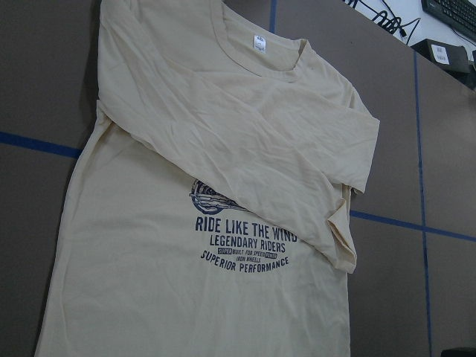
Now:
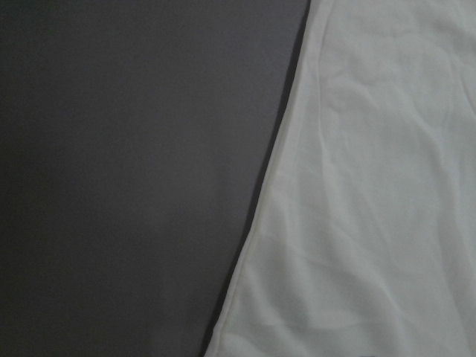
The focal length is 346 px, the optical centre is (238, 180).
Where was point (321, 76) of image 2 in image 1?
[64, 303]
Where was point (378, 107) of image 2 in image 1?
[106, 308]
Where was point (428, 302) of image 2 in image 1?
out of view
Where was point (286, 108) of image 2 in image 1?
[42, 329]
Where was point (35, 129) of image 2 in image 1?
out of view
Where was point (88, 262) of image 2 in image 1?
out of view
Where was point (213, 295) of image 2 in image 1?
out of view
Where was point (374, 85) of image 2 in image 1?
[102, 295]
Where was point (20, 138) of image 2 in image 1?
out of view
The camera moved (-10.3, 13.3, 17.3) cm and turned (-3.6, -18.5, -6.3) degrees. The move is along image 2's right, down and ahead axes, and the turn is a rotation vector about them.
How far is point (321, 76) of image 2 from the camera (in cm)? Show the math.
Same point in image 1: (64, 303)
Lens distortion: small
With the camera's turn undone = (64, 303) rotated by (3.6, 18.5, 6.3) degrees = (180, 256)
Shift in y = 256 - 76 = 180 px
Pixels from centre = 256 - 180 = 76 px
Depth = (focal length * move down - pixels from centre * move ahead) / shift = (346 * 13.3 - 76 * 17.3) / 180 = (4601.8 - 1314.8) / 180 = 3287 / 180 = 18.3 cm
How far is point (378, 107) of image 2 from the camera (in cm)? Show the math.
Same point in image 1: (106, 308)
Lens distortion: small
With the camera's turn undone = (106, 308) rotated by (3.6, 18.5, 6.3) degrees = (214, 268)
Shift in x = 214 - 378 = -164 px
Pixels from centre = 214 - 238 = -24 px
Depth = (focal length * move right - pixels from centre * move ahead) / shift = (346 * (-10.3) - (-24) * 17.3) / (-164) = (-3563.8 - (-415.2)) / (-164) = -3148.6 / (-164) = 19.2 cm
